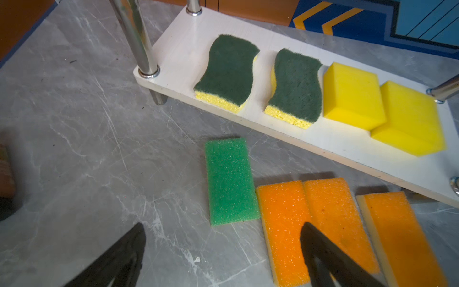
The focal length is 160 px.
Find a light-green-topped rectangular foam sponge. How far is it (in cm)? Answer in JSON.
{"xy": [233, 203], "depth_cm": 22.1}
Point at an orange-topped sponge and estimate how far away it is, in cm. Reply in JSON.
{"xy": [284, 210], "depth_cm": 22.3}
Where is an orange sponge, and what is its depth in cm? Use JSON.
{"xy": [410, 266], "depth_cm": 21.4}
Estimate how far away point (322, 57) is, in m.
0.289
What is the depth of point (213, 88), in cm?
20.8
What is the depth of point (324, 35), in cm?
43.2
